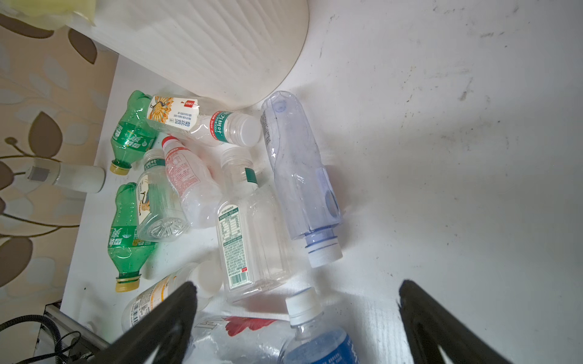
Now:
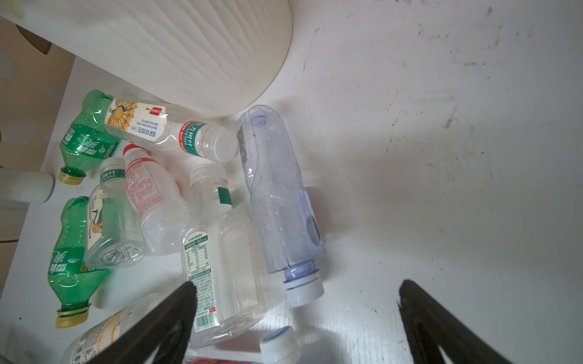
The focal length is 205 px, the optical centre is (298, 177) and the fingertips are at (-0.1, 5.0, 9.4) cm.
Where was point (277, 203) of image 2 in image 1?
[298, 181]
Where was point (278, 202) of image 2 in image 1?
[299, 180]
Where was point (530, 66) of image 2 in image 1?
[550, 31]
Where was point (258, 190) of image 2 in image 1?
[280, 169]
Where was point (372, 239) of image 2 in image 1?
[387, 210]
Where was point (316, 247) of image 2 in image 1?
[334, 219]
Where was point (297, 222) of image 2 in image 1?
[316, 197]
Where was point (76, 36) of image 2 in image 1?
[130, 39]
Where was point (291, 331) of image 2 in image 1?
[313, 292]
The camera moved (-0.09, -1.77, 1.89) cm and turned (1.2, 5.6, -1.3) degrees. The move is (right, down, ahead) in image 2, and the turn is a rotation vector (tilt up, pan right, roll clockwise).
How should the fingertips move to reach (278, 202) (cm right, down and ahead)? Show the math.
Same point in image 1: (299, 180)
Lens distortion: small, but non-square pixels can throw off triangulation
Depth by eye ≈ 18.3 cm
Right of the camera = (x − centre x) × depth / focal length = (278 − 298) × 18.3 / 205 = -1.8 cm
Down from the camera = (y − centre y) × depth / focal length = (202 − 177) × 18.3 / 205 = 2.2 cm
From the fingertips = (right, down, depth) − fingertips = (-1.8, 2.2, 18.3) − (-0.1, 5.0, 9.4) = (-1.7, -2.8, 8.9) cm
Between the fingers? no
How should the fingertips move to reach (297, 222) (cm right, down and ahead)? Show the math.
Same point in image 1: (316, 197)
Lens distortion: small, but non-square pixels can throw off triangulation
Depth by eye ≈ 17.9 cm
Right of the camera ≈ -0.1 cm
Down from the camera ≈ 3.7 cm
From the fingertips = (right, down, depth) − fingertips = (-0.1, 3.7, 17.9) − (-0.1, 5.0, 9.4) = (0.0, -1.3, 8.5) cm
Between the fingers? no
